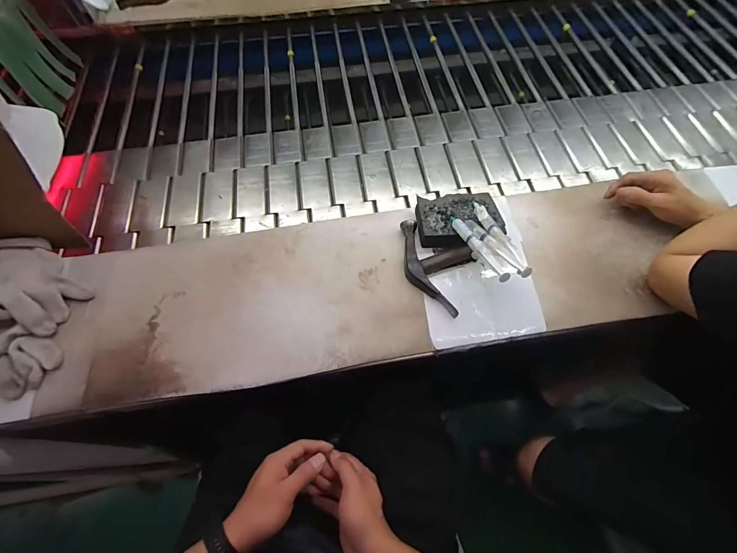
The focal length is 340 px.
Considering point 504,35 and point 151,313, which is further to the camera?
point 504,35

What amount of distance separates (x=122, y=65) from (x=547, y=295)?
3.767ft

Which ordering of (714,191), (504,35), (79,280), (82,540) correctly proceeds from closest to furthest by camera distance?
(79,280) → (714,191) → (504,35) → (82,540)

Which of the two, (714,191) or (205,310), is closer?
(205,310)

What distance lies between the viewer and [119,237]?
0.642 meters

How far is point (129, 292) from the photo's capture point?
0.530 meters

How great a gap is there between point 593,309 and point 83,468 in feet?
3.204

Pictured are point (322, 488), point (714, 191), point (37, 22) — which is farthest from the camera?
point (37, 22)

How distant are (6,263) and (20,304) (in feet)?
0.318

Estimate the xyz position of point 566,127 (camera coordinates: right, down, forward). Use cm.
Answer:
(45.0, -34.0, 78.2)

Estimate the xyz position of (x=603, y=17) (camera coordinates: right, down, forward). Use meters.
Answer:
(0.689, -0.759, 1.008)

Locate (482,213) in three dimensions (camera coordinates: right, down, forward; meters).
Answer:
(0.180, -0.099, 0.540)

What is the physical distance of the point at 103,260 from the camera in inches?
22.33

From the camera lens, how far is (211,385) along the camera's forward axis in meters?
0.467

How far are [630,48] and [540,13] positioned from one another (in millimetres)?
265

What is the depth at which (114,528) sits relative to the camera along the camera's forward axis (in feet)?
3.798

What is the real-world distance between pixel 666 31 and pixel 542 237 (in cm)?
94.4

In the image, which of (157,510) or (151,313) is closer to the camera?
(151,313)

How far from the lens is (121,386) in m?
0.472

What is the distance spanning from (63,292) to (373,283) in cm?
46.3

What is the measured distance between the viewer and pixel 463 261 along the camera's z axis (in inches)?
21.73

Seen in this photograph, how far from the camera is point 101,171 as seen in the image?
0.716 meters

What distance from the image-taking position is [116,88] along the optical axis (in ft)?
2.853
